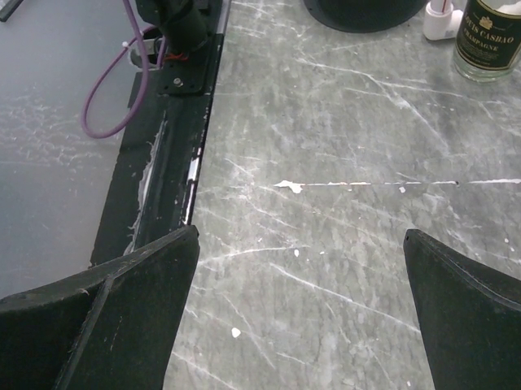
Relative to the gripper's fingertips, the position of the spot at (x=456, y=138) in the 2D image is higher.
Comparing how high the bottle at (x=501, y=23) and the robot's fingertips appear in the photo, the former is higher.
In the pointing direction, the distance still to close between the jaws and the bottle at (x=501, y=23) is 11.4 in.
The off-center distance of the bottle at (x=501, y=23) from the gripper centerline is 7.9 in to the right.
